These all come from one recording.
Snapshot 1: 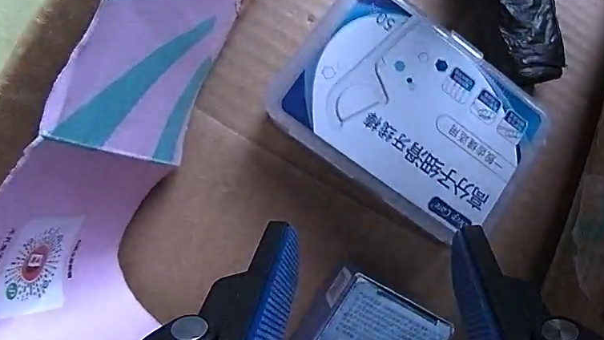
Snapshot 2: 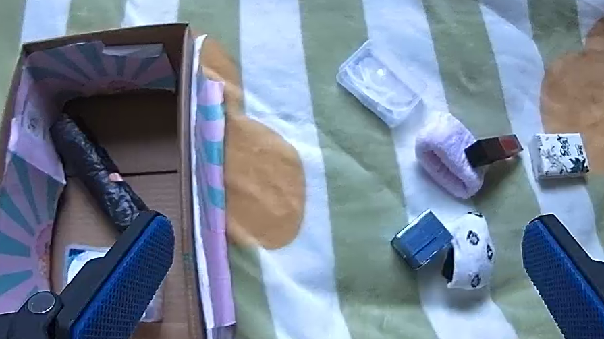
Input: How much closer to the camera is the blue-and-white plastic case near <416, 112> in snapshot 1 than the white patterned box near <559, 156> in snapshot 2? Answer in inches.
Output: 9.2
